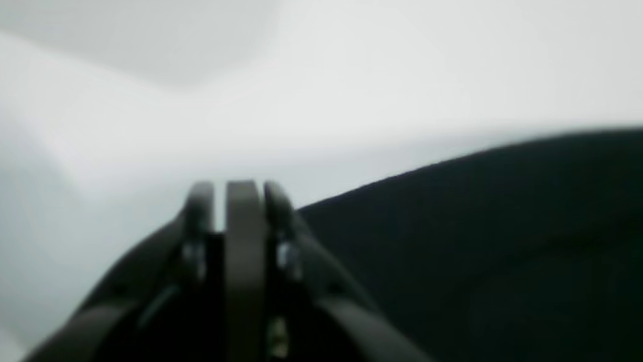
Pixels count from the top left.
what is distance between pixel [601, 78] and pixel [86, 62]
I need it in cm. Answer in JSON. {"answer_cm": 21.8}
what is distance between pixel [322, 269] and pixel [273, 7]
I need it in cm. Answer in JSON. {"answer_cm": 16.5}
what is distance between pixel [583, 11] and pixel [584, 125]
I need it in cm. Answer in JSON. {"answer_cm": 5.1}
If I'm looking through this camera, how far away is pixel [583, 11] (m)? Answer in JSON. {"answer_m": 0.240}
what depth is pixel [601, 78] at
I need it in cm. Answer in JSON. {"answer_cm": 23.2}
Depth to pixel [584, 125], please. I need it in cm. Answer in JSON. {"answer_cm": 22.6}
